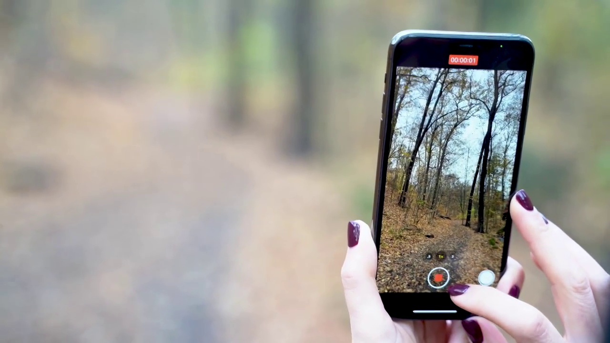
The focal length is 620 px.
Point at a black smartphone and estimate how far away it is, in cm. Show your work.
Position in the image: (447, 165)
Opposite edges: (422, 318), (469, 33)
Span in pixels = sqrt((469 - 422)^2 + (318 - 33)^2) = 289 px
True span ≈ 14.9 cm
Distance from the camera = focal length * true span / span in pixels = 620 * 14.9 / 289 = 32.0 cm
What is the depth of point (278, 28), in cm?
39.6
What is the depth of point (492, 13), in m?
0.401
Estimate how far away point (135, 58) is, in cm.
38.9
